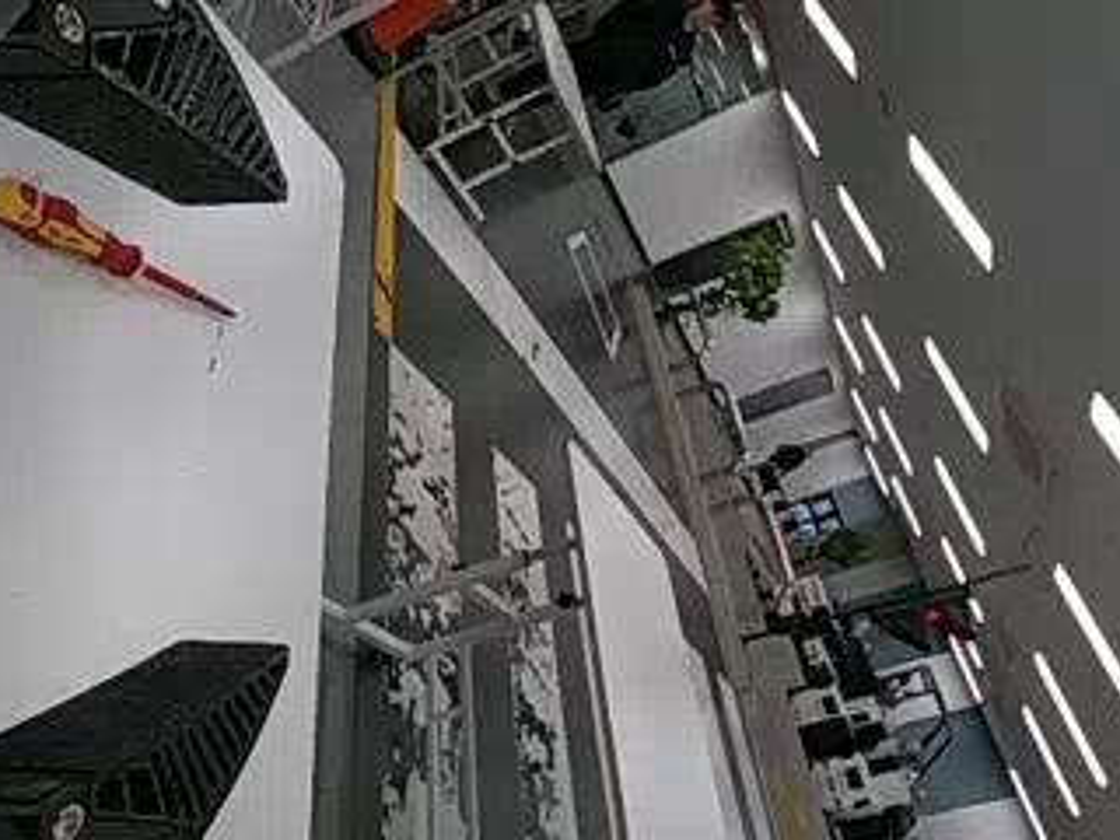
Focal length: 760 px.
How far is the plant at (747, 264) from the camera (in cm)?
889.0
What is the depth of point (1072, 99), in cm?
352.4
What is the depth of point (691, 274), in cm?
928.1
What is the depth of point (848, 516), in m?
10.326
